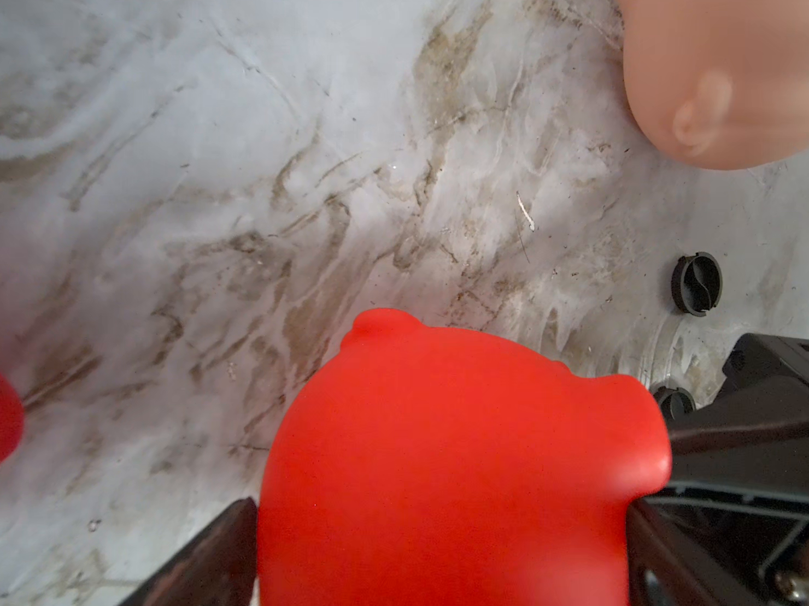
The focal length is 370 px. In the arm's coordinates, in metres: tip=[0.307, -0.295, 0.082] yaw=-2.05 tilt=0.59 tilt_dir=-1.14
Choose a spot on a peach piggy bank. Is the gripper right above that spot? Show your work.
Peach piggy bank: at (762, 54)
Spot straight below the gripper: (441, 516)
Gap right in the picture ~ 0.120 m
Gap up in the picture ~ 0.133 m
Picture right, in the arm's axes = (cos(yaw), sin(yaw)) = (cos(-2.05), sin(-2.05)) = (-0.461, -0.887)
Picture up, in the arm's axes = (-sin(yaw), cos(yaw)) = (0.887, -0.461)
Move = gap right * picture right + gap up * picture up = 0.120 * (-0.461, -0.887) + 0.133 * (0.887, -0.461) = (0.063, -0.168) m
Target = tip + move = (0.307, -0.295) + (0.063, -0.168) = (0.370, -0.463) m
Distance to move = sqrt(0.063**2 + (-0.168)**2) = 0.179 m
Lined up (within 0.02 m)? 0.179 >= 0.02, so no
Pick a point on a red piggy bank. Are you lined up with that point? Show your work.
Red piggy bank: at (460, 466)
Spot straight below the gripper: (441, 516)
Gap right in the picture ~ -0.003 m
Gap up in the picture ~ 0.020 m
Picture right, in the arm's axes = (cos(yaw), sin(yaw)) = (cos(-2.05), sin(-2.05)) = (-0.461, -0.887)
Picture up, in the arm's axes = (-sin(yaw), cos(yaw)) = (0.887, -0.461)
Move = gap right * picture right + gap up * picture up = -0.003 * (-0.461, -0.887) + 0.020 * (0.887, -0.461) = (0.019, -0.007) m
Target = tip + move = (0.307, -0.295) + (0.019, -0.007) = (0.326, -0.302) m
Distance to move = sqrt(0.019**2 + (-0.007)**2) = 0.02025 m
Lined up (within 0.02 m)? 0.02025 >= 0.02, so no
